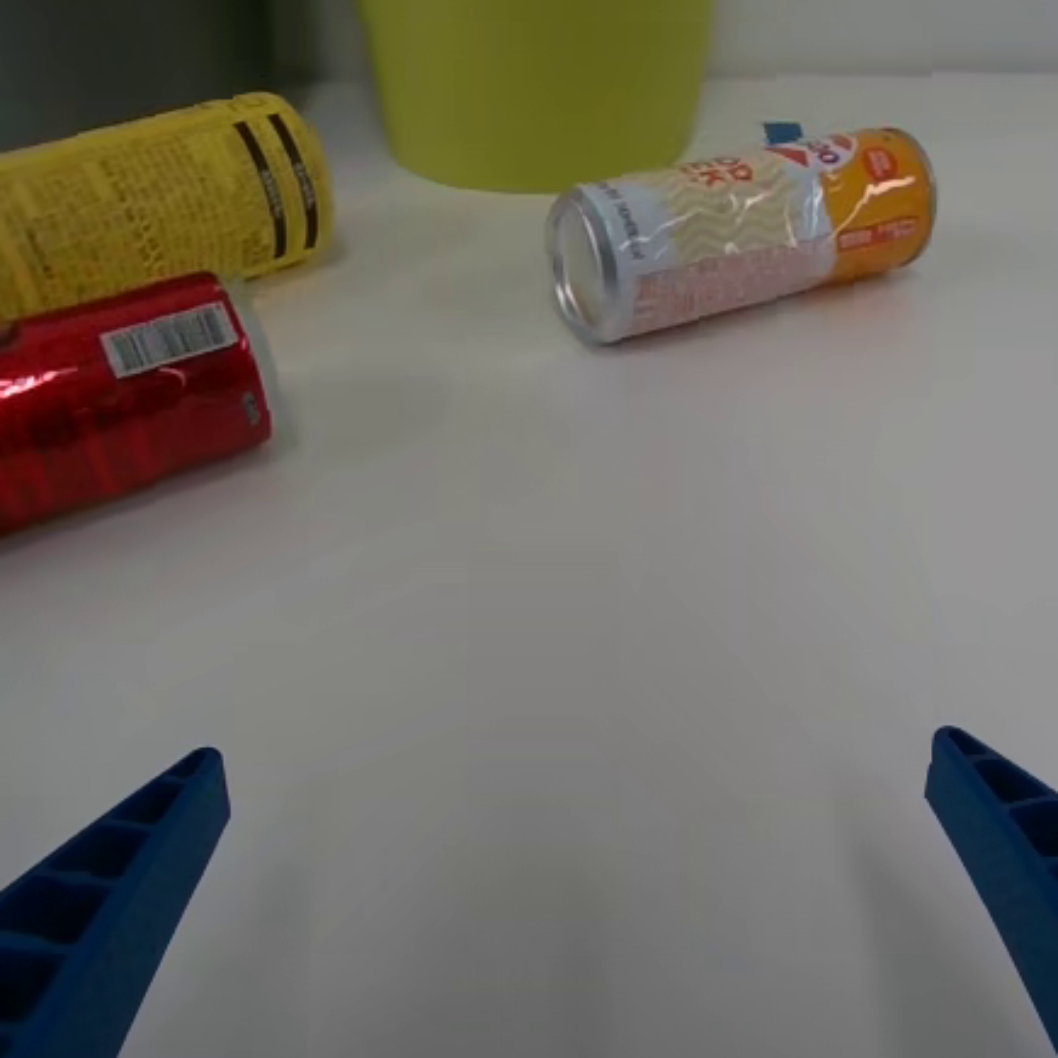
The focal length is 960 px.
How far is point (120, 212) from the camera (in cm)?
31.4
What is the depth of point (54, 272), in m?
0.304
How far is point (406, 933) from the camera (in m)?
0.175
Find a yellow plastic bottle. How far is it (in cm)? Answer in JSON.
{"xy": [163, 200], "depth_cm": 32.1}
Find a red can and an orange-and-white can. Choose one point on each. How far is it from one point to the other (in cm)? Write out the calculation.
Red can: at (124, 404), depth ≈ 24.7 cm
Orange-and-white can: at (736, 234), depth ≈ 31.2 cm
Gap in the image plane ≈ 18.1 cm
Depth gap = 31.2 - 24.7 = 6.5 cm
Total distance = sqrt(gap in the image plane^2 + depth gap^2) = sqrt(18.1^2 + 6.5^2) = 19.2 cm
